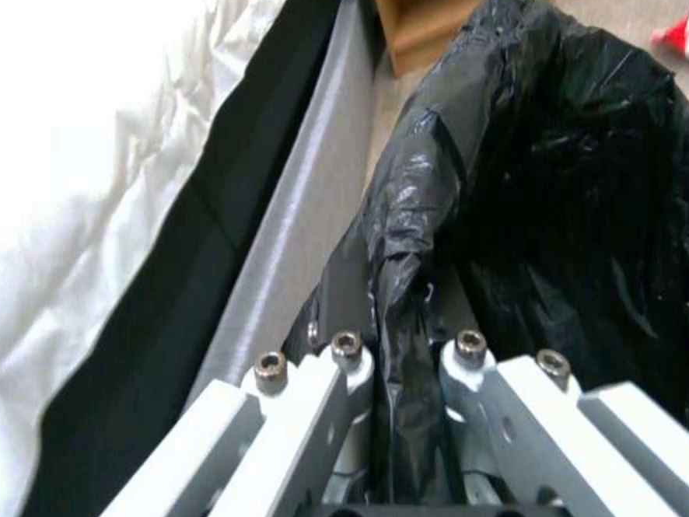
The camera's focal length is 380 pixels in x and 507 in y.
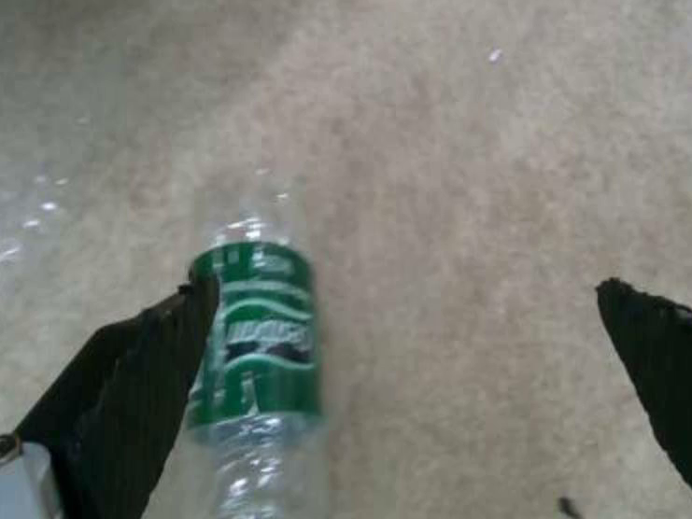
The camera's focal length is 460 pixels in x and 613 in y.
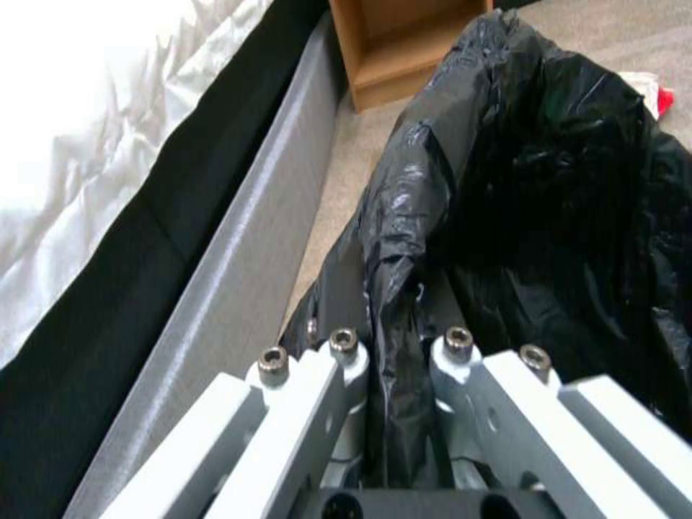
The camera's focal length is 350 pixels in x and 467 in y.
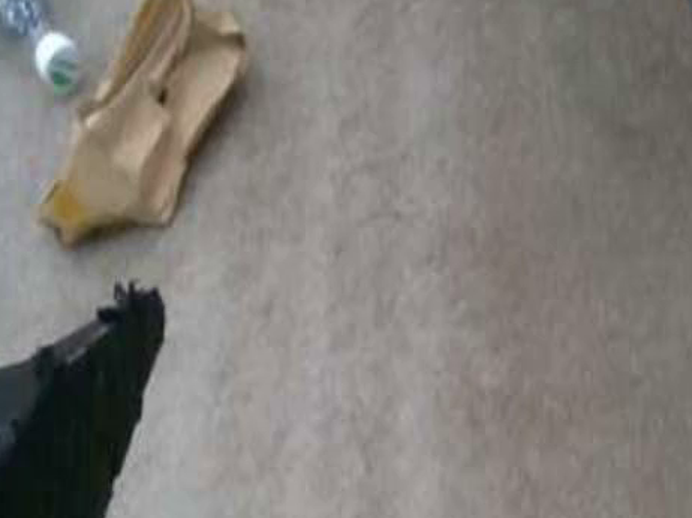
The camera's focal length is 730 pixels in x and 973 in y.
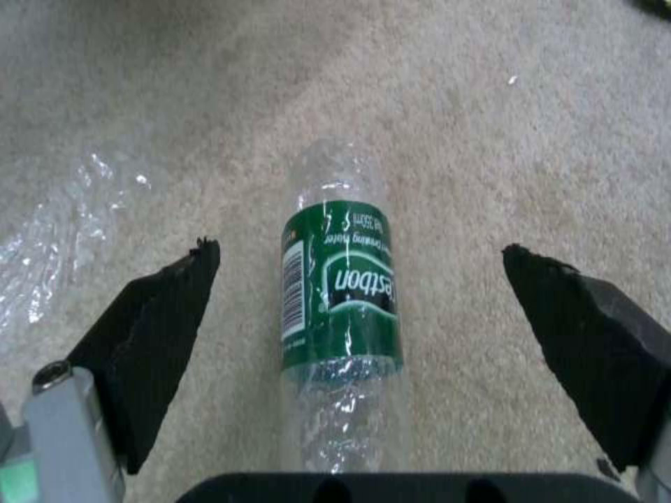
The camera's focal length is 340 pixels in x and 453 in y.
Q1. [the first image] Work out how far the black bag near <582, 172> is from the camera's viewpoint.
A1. It's about 16.5 centimeters away.

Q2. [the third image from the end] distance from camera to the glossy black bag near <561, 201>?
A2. Maybe 18.0 centimeters.

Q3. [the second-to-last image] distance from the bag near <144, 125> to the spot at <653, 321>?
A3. Just about 36.4 centimeters.

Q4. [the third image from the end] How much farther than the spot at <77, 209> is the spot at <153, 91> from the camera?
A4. 9.0 centimeters behind.

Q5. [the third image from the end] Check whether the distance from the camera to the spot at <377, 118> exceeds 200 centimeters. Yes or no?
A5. no

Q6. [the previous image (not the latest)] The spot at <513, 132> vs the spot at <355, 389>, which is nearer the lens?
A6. It's the spot at <355, 389>.

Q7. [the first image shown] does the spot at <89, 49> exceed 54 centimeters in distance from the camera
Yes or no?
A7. no

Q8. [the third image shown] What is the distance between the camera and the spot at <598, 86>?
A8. I'd estimate 15.7 centimeters.

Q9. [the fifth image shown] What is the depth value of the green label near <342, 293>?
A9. 14.0 centimeters from the camera.

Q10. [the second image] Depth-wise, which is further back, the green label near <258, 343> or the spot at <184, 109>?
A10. The spot at <184, 109> is further away.

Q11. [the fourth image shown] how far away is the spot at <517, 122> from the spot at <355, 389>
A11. Around 19.7 centimeters, point to point.

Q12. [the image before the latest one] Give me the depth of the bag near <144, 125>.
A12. Looks like 54.2 centimeters.

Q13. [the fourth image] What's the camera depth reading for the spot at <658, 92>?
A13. About 51.9 centimeters from the camera.

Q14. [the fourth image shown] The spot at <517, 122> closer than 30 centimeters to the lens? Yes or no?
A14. no

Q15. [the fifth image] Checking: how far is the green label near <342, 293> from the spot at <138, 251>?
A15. It's about 13.7 centimeters.

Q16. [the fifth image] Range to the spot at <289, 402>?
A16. Somewhere near 14.3 centimeters.

